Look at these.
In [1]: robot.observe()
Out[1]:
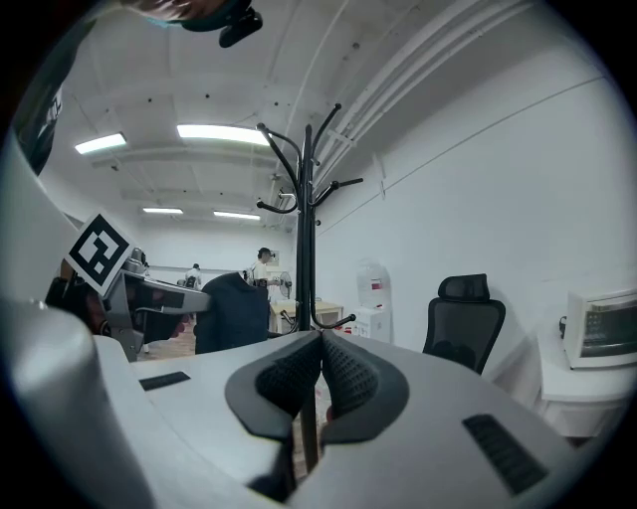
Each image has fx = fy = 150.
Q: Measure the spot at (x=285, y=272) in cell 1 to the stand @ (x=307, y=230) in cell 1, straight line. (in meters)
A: 4.76 metres
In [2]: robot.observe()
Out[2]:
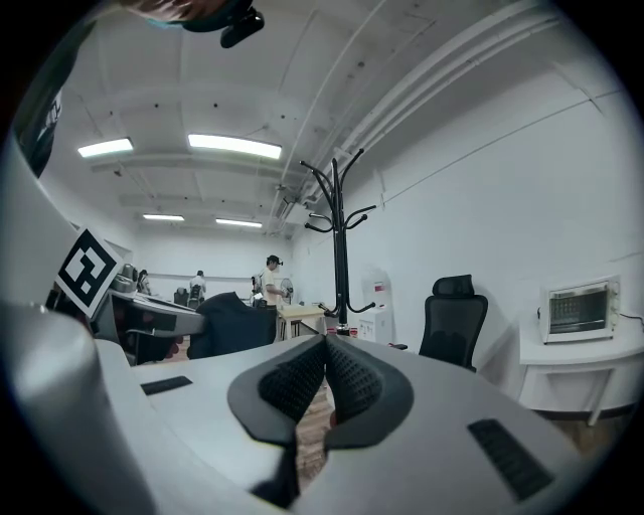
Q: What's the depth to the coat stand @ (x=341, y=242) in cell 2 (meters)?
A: 0.62 metres
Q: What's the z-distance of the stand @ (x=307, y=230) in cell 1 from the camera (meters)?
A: 0.42 metres
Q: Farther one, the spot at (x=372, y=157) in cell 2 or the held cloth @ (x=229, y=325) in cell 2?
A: The spot at (x=372, y=157) in cell 2
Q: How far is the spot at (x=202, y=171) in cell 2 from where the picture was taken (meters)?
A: 2.39 metres
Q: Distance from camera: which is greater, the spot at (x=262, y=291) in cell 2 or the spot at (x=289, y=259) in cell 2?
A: The spot at (x=289, y=259) in cell 2
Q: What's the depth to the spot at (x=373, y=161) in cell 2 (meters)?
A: 2.12 metres
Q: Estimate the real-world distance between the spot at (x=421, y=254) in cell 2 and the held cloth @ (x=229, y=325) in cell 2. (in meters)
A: 1.68 metres
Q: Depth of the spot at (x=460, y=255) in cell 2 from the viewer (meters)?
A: 1.07 metres
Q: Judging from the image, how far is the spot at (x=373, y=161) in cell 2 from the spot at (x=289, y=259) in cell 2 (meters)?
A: 4.52 metres
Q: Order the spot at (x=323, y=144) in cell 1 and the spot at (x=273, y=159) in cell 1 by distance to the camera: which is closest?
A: The spot at (x=323, y=144) in cell 1
